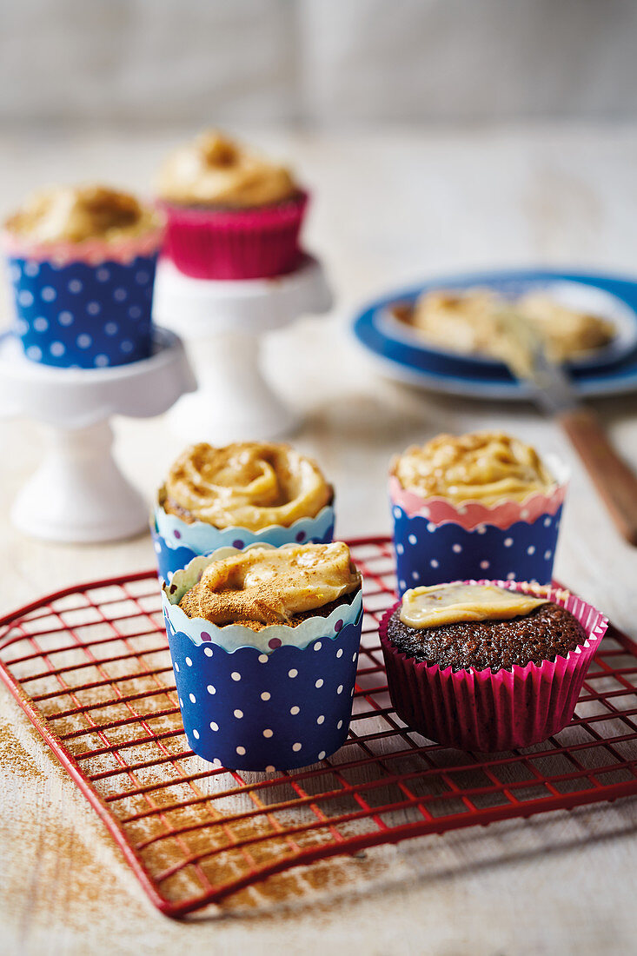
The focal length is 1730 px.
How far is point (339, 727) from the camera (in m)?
0.575
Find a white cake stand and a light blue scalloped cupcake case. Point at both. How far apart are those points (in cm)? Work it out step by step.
White cake stand: at (235, 347), depth ≈ 87.6 cm
Light blue scalloped cupcake case: at (246, 633), depth ≈ 54.4 cm
Difference across the image ≈ 11.7 cm
Depth difference = 87.6 - 54.4 = 33.2 cm
Distance = √(difference across the image² + depth difference²) = √(11.7² + 33.2²) = 35.2 cm
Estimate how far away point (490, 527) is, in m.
0.643
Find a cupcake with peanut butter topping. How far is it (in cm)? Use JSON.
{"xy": [487, 660], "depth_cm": 57.0}
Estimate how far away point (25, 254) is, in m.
0.711
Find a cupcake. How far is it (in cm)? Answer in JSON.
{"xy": [266, 652], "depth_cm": 54.8}
